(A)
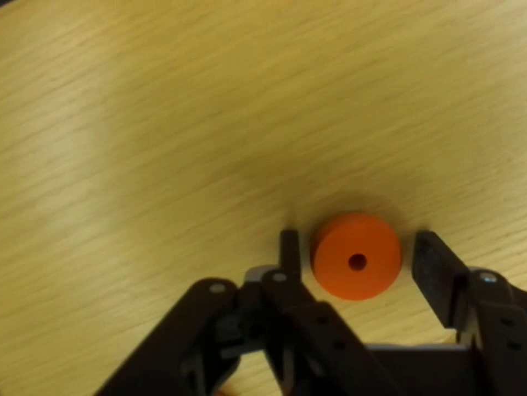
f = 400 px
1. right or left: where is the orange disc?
right
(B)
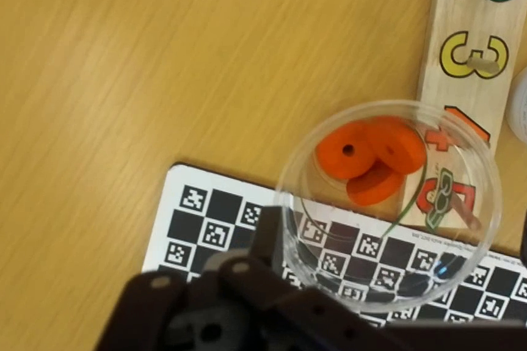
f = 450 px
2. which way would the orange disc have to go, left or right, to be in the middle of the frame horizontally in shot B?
left
